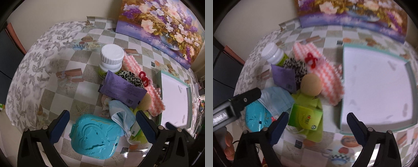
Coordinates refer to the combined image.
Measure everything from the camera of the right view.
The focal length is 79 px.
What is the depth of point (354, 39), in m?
0.223
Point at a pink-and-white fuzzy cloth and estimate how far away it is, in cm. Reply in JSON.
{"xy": [327, 77], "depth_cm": 19.4}
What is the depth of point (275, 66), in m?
0.171
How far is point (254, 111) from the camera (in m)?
0.124
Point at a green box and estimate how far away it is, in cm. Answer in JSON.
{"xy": [305, 118], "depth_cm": 14.4}
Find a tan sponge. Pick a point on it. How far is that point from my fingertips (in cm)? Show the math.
Where the fingertips would meet: at (317, 112), depth ~ 12.9 cm
Tan sponge: at (311, 86), depth ~ 16.6 cm
Ahead = object depth - fingertip depth = 16.6 - 12.9 = 3.7 cm
Right of the fingertips ~ -1.2 cm
Down from the fingertips ~ -4.5 cm
Total distance = sqrt(ahead**2 + right**2 + down**2) = sqrt(3.7**2 + (-1.2)**2 + (-4.5)**2) = 5.9 cm
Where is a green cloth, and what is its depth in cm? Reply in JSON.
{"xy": [314, 129], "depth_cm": 15.4}
